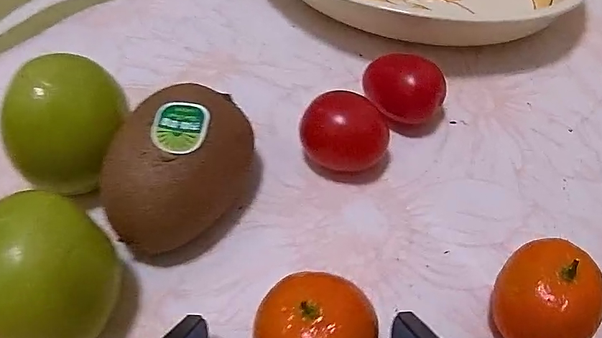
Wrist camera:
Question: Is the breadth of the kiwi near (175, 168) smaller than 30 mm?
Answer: no

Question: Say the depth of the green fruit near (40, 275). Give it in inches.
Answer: 5.5 in

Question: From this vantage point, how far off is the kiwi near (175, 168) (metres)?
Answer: 0.170 m

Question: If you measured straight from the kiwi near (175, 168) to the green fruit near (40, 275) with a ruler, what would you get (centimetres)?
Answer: 5.5 cm

